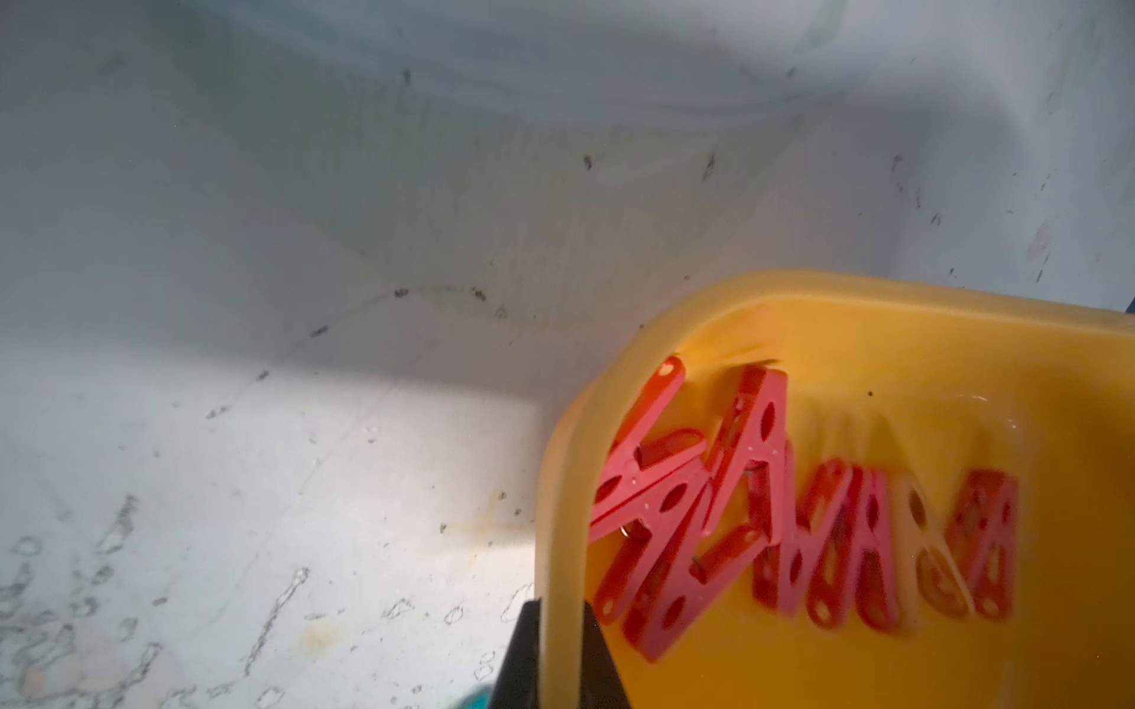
What's the span of the red clothespin seen at <983, 525> along its longest direction?
0.059m.
Give your best guess for how wide the red clothespin seen at <983, 525> is.
0.028m.
i need the depth for the red clothespin seen at <983, 525>
0.169m.
